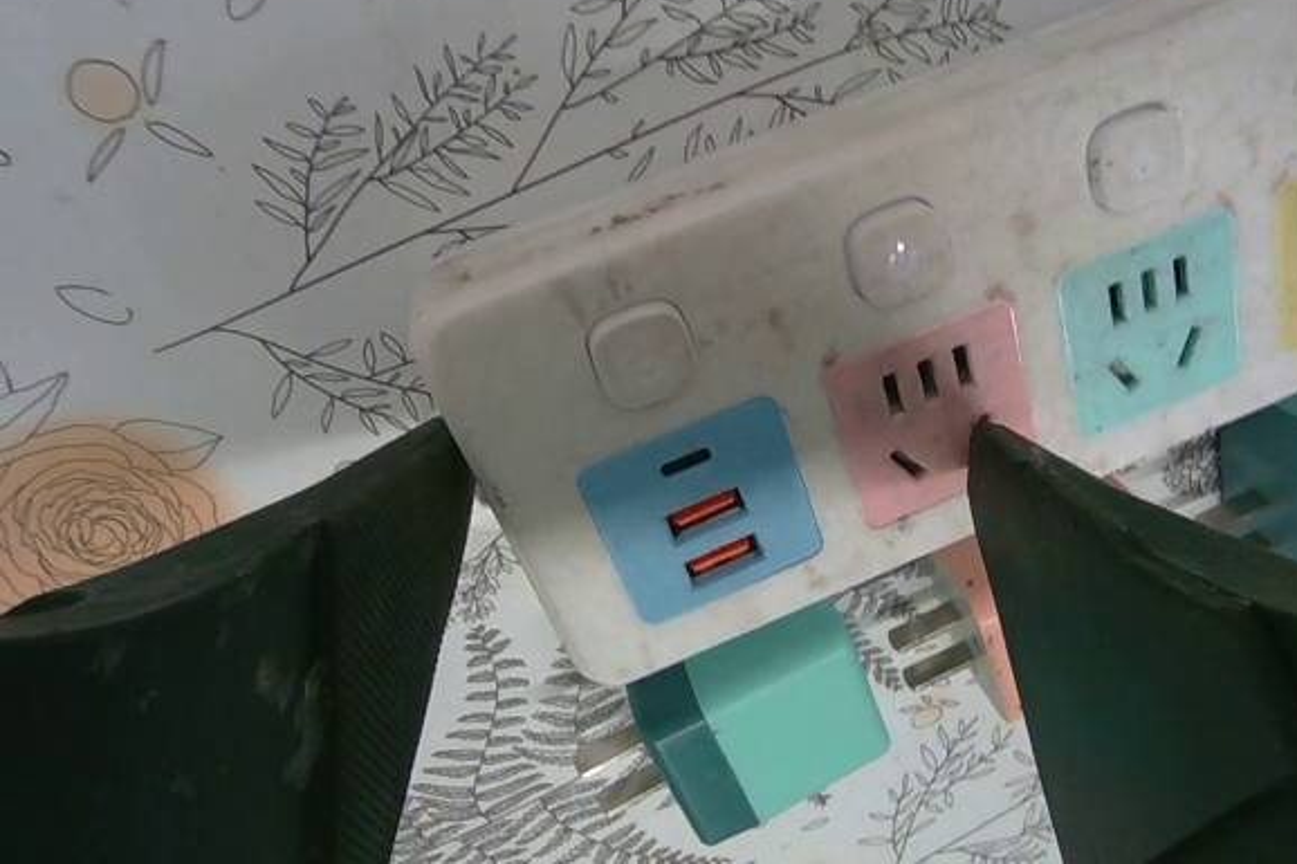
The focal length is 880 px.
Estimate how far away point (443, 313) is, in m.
0.122
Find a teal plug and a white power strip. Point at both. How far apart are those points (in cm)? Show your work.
Teal plug: pixel (750, 728), depth: about 16.9 cm
White power strip: pixel (1100, 189), depth: about 13.9 cm
Offset in the image plane: about 11.3 cm
Depth offset = 16.9 - 13.9 = 3.0 cm
Straight-line distance = sqrt(offset in the image plane^2 + depth offset^2) = sqrt(11.3^2 + 3.0^2) = 11.7 cm
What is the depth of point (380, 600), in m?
0.109
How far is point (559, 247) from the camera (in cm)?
12.5
